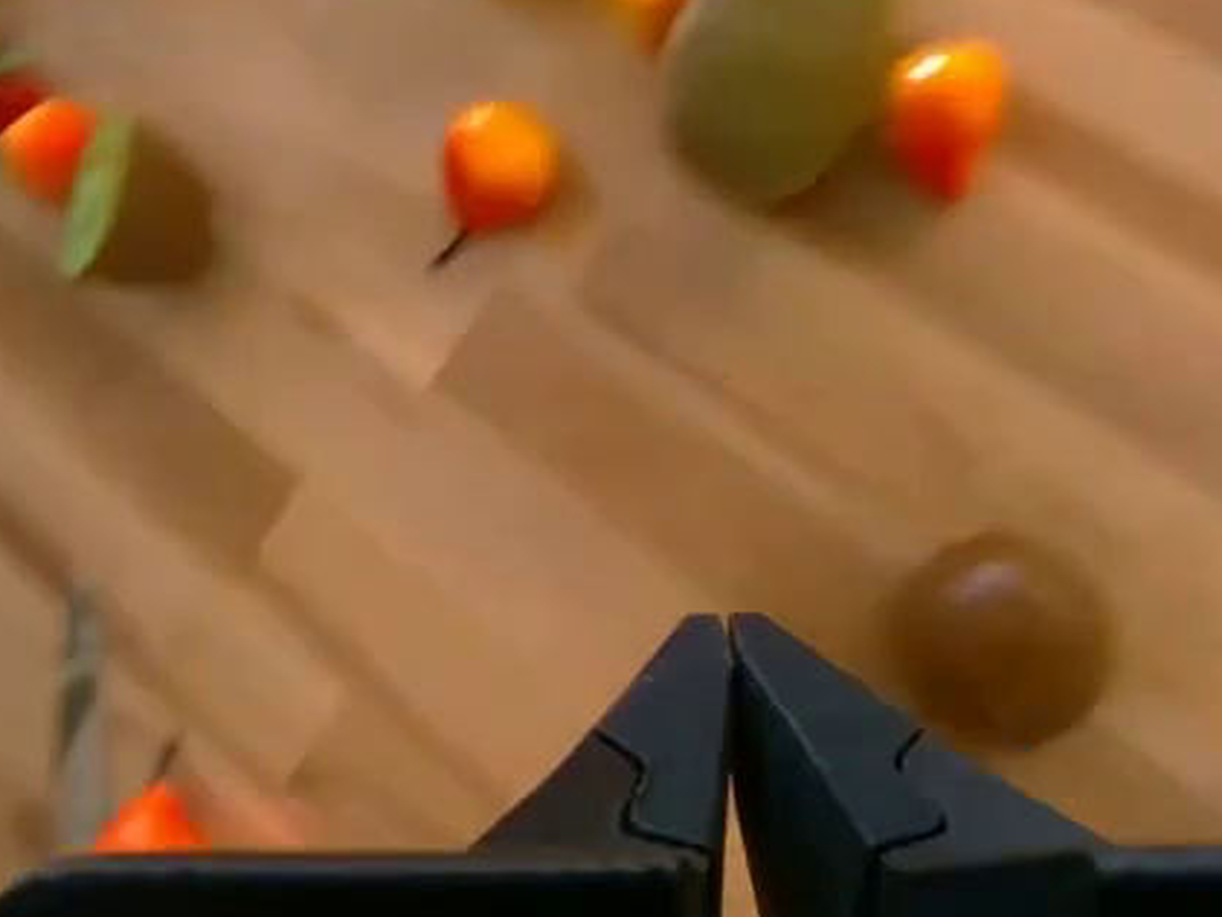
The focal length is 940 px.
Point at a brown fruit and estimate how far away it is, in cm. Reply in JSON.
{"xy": [999, 636], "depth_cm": 22.1}
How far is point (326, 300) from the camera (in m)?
0.283
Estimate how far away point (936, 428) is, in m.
0.235
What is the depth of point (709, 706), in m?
0.079
